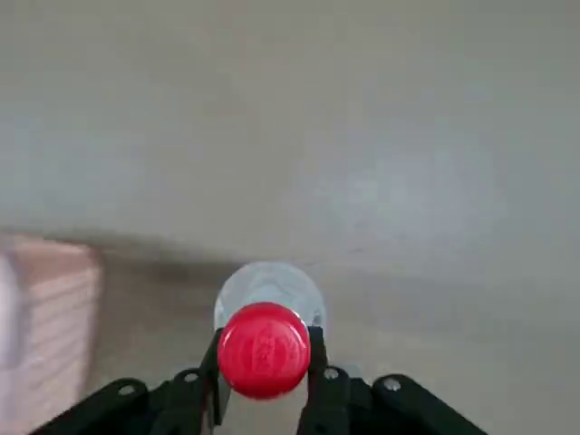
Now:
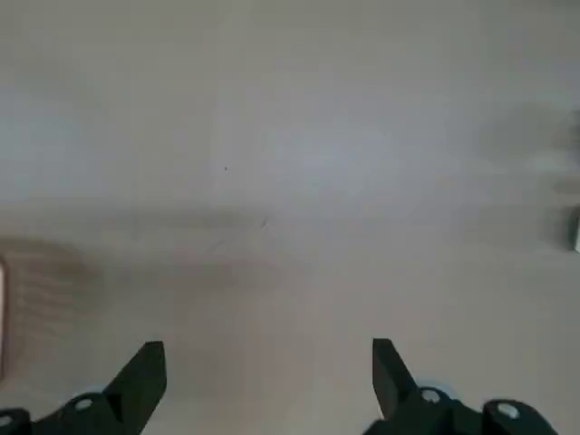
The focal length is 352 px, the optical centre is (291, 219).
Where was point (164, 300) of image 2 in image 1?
hidden
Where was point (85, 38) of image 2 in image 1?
[218, 16]
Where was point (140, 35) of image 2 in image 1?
[279, 15]
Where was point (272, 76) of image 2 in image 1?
[425, 65]
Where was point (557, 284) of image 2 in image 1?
out of view
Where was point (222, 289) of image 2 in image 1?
[346, 315]
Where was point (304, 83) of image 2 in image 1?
[462, 75]
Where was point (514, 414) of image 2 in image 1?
on the gripper
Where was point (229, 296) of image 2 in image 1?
[355, 325]
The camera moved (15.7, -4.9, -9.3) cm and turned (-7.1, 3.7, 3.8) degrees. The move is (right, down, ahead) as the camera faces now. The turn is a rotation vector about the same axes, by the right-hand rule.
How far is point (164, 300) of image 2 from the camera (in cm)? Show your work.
Match in image 1: hidden, so can't triangulate
Depth: about 55.7 cm
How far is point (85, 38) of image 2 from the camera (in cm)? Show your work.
Match in image 1: (218, 16)
Lens distortion: small
Corrected for the turn = (218, 16) rotated by (7.1, -3.7, -3.8) degrees = (170, -45)
Disparity in x = 170 - 85 = 85 px
Pixels from centre = 170 - 291 = -121 px
Depth = (focal length * move right - pixels from centre * move ahead) / disparity = (352 * 15.7 - (-121) * (-9.3)) / 85 = (5526.4 - 1125.3) / 85 = 4401.1 / 85 = 51.8 cm
